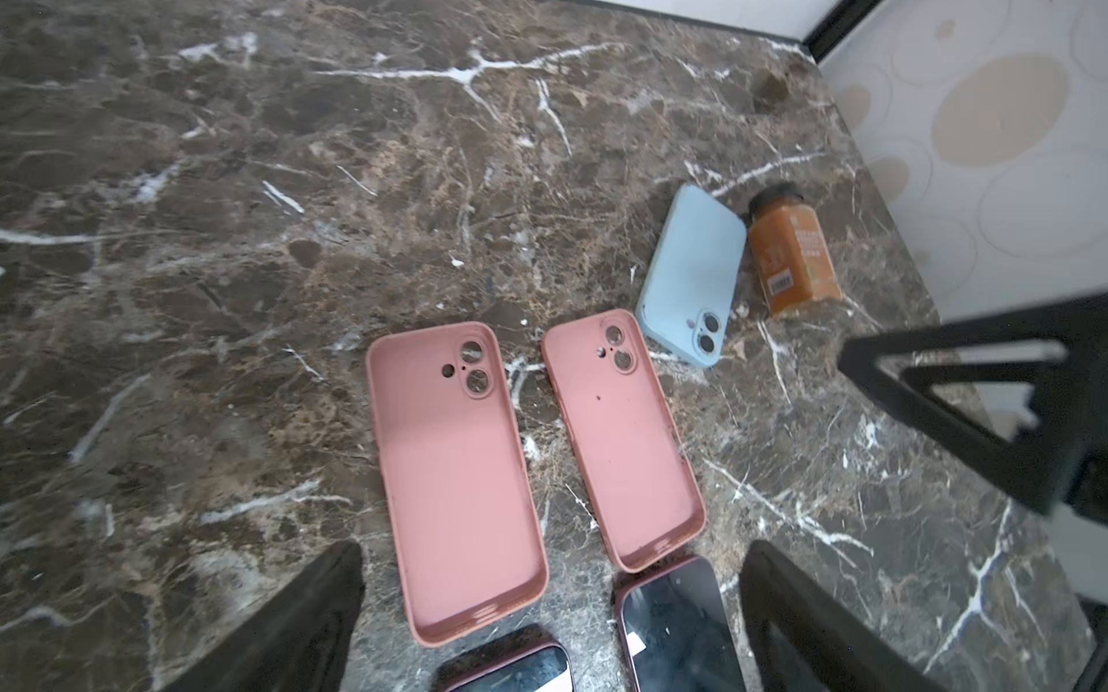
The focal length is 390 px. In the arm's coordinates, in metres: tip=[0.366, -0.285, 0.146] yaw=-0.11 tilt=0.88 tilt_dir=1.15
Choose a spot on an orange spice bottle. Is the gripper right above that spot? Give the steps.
Orange spice bottle: at (786, 241)
Where the gripper would land: (460, 534)
Offset right in the picture ≈ 0.251 m
Offset up in the picture ≈ 0.207 m
Picture right, in the arm's axes = (cos(yaw), sin(yaw)) = (cos(-0.11), sin(-0.11)) = (0.994, -0.110)
Picture up, in the arm's axes = (-sin(yaw), cos(yaw)) = (0.110, 0.994)
Move = offset right × picture right + offset up × picture up = 0.251 × (0.994, -0.110) + 0.207 × (0.110, 0.994) = (0.272, 0.178) m
Target = tip + move = (0.366, -0.285) + (0.272, 0.178) = (0.638, -0.107) m
Distance to move = √(0.272² + 0.178²) = 0.325 m
Lined up (within 0.02 m)? 0.325 ≥ 0.02, so no
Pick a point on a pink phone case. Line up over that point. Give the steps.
Pink phone case: at (471, 556)
Where the gripper would land: (460, 534)
Offset right in the picture ≈ 0.007 m
Offset up in the picture ≈ -0.010 m
Picture right, in the arm's axes = (cos(yaw), sin(yaw)) = (cos(-0.11), sin(-0.11)) = (0.994, -0.110)
Picture up, in the arm's axes = (-sin(yaw), cos(yaw)) = (0.110, 0.994)
Move = offset right × picture right + offset up × picture up = 0.007 × (0.994, -0.110) + (-0.010) × (0.110, 0.994) = (0.006, -0.011) m
Target = tip + move = (0.366, -0.285) + (0.006, -0.011) = (0.372, -0.296) m
Distance to move = √(0.006² + (-0.011)²) = 0.013 m
Already lined up (within 0.02 m)? 0.013 < 0.02, so yes
